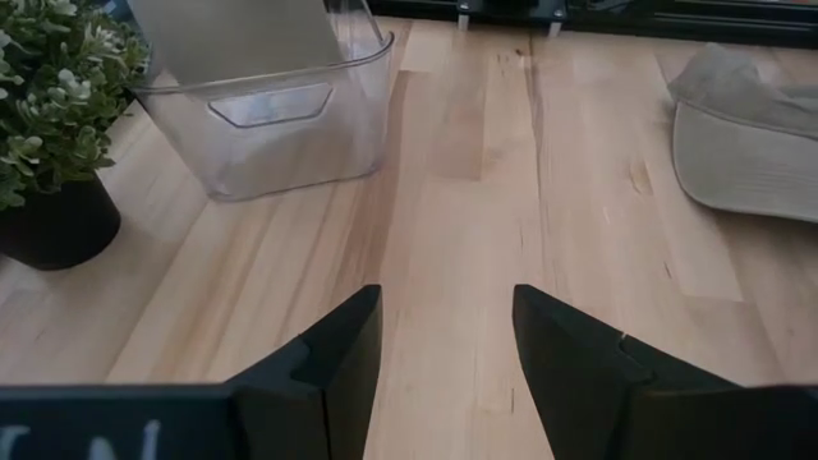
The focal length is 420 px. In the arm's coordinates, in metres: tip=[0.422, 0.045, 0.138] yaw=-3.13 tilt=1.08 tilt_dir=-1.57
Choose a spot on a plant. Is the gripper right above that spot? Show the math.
Plant: at (53, 128)
Going straight down, the gripper lands at: (431, 453)
Error right in the image ≈ -0.175 m
Error up in the image ≈ 0.103 m
Image right, in the arm's axes = (cos(yaw), sin(yaw)) = (cos(-3.13), sin(-3.13)) = (-1.000, -0.012)
Image up, in the arm's axes = (-sin(yaw), cos(yaw)) = (0.012, -1.000)
Move = error right × image right + error up × image up = -0.175 × (-1.000, -0.012) + 0.103 × (0.012, -1.000) = (0.176, -0.101) m
New position = tip + move = (0.422, 0.045) + (0.176, -0.101) = (0.598, -0.056) m
Distance to move = √(0.176² + (-0.101)²) = 0.203 m
Lined up (within 0.02 m)? 0.203 ≥ 0.02, so no
